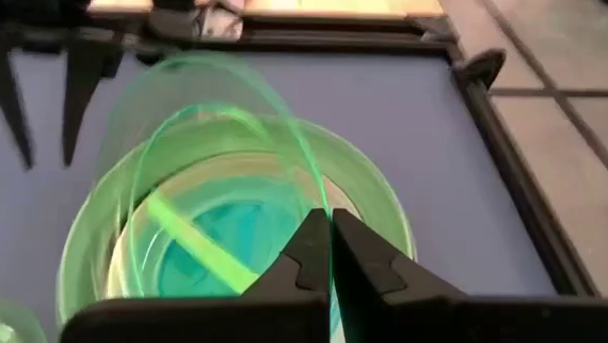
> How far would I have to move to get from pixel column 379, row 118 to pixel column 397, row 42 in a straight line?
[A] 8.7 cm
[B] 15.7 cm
B
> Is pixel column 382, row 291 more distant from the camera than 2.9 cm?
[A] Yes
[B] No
A
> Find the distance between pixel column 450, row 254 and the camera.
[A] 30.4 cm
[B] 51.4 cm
A
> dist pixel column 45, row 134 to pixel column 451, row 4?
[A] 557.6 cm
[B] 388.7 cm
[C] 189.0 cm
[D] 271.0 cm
D
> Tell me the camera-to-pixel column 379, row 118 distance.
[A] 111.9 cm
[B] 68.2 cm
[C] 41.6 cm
C
